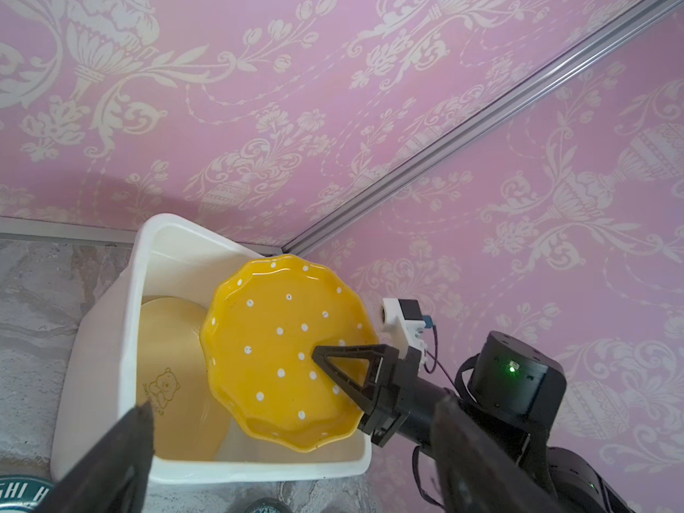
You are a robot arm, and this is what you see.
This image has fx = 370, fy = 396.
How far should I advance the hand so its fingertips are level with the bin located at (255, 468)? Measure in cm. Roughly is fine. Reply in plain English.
The remaining forward travel before the fingers are even with the bin located at (255, 468) is 13 cm.
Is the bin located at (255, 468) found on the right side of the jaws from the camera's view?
No.
